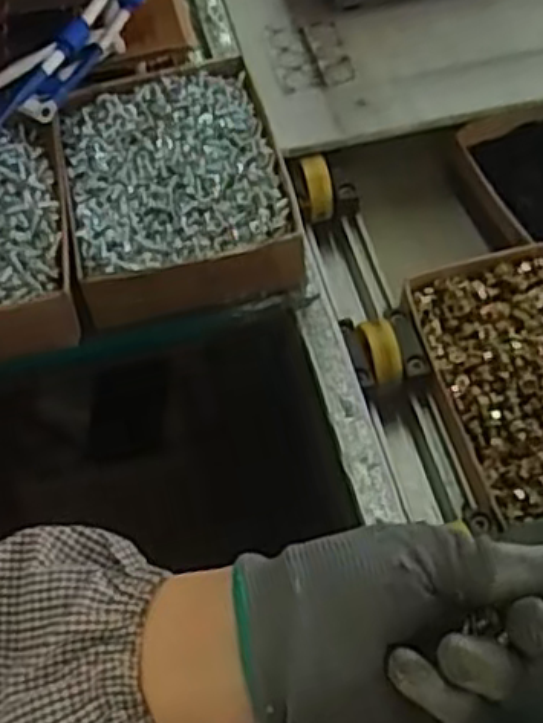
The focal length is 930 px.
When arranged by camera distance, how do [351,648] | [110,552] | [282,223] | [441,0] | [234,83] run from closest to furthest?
[351,648], [110,552], [282,223], [234,83], [441,0]

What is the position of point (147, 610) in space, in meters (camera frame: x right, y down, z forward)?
(-0.048, 0.097, 0.358)

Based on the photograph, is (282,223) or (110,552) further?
(282,223)

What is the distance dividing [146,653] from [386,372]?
26.0cm

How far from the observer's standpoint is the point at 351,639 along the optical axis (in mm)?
337

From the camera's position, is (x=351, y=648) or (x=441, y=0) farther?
(x=441, y=0)

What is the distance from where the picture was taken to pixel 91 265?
53.9 cm

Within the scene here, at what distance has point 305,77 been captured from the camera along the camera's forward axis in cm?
68.7

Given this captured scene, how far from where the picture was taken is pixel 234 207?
557 millimetres

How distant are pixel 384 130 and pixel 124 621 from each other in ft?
1.352

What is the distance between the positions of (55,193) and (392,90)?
26.2 cm

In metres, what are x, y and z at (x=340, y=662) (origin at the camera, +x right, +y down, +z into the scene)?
(0.025, 0.109, 0.336)

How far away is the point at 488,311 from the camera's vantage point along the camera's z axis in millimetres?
583

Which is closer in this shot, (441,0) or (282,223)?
(282,223)

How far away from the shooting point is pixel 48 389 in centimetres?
94.0

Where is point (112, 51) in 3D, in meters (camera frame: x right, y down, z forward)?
(-0.104, -0.203, 0.608)

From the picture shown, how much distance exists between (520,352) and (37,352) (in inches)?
11.30

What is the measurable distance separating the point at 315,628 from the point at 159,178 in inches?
13.00

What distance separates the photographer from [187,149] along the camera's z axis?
586mm

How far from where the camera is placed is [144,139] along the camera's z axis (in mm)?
593

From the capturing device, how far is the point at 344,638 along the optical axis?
0.337m

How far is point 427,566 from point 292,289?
0.813 feet

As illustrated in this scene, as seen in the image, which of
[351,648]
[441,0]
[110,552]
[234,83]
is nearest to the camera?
[351,648]
